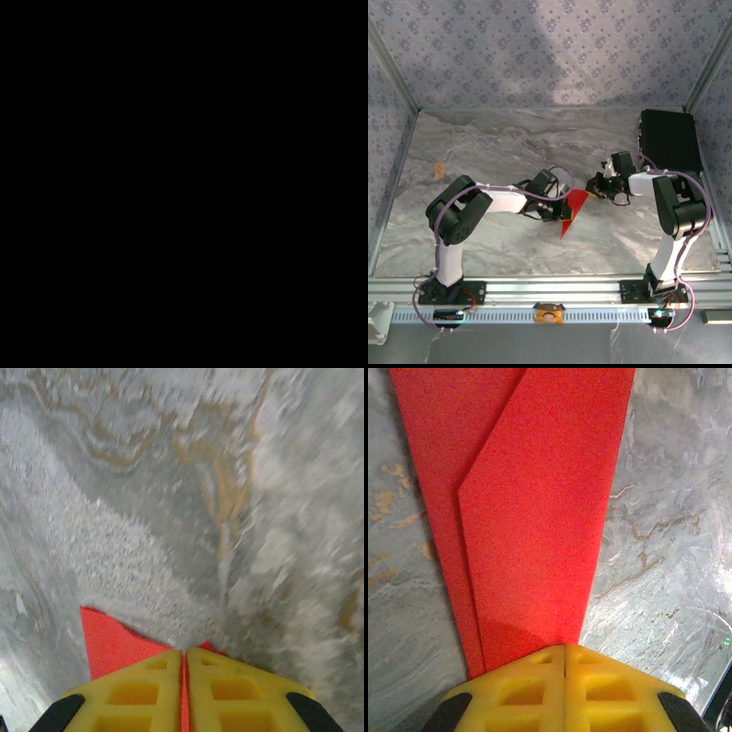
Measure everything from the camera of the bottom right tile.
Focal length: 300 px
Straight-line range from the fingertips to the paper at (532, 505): 5 cm.
